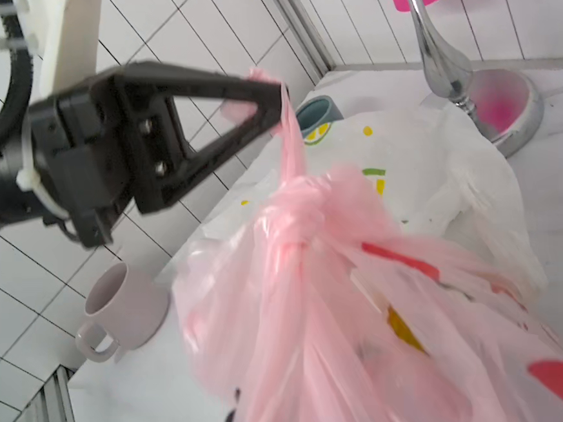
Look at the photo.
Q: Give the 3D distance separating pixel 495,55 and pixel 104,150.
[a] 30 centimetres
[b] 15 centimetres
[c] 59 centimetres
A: c
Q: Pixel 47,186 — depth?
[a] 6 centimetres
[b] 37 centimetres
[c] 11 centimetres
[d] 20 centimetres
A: d
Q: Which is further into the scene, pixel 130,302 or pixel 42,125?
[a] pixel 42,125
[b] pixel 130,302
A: b
